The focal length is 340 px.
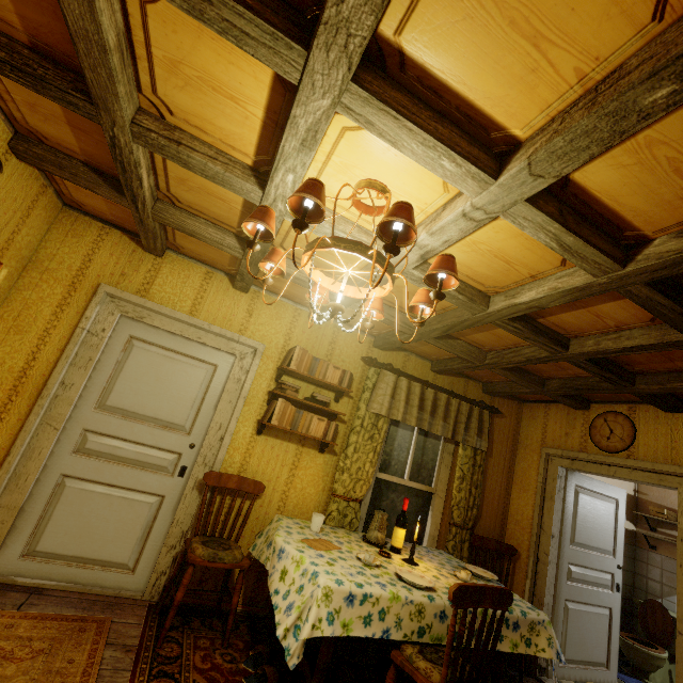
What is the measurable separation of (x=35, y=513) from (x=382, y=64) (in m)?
3.76

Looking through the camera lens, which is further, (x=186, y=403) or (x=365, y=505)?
(x=365, y=505)

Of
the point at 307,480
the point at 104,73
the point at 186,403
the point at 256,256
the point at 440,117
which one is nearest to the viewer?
the point at 440,117

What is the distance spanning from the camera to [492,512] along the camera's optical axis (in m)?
4.31

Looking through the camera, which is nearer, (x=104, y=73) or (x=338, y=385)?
(x=104, y=73)

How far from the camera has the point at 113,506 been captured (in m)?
2.88

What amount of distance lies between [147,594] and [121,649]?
62cm

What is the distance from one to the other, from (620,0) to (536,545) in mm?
4680

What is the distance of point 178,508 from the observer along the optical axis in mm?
3014

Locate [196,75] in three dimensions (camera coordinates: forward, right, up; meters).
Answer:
(1.46, -0.62, 1.14)

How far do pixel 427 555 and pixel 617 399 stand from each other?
8.63 feet

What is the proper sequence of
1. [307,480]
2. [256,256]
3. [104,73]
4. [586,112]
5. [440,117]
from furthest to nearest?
[307,480] > [256,256] > [104,73] > [440,117] > [586,112]

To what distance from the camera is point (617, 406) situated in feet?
12.2

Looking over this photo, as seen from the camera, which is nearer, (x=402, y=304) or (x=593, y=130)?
(x=593, y=130)

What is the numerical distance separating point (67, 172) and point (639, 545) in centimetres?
820

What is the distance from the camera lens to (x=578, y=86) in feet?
3.63

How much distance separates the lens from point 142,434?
9.96 ft

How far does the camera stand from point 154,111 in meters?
1.72

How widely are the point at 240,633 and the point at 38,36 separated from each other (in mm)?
3942

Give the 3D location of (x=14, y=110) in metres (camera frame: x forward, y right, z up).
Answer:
(2.03, -1.95, 1.37)

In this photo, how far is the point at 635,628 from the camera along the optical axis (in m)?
4.91

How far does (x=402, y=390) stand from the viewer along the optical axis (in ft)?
12.5

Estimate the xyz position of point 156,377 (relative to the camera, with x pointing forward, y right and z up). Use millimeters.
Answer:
(3148, -1707, -330)
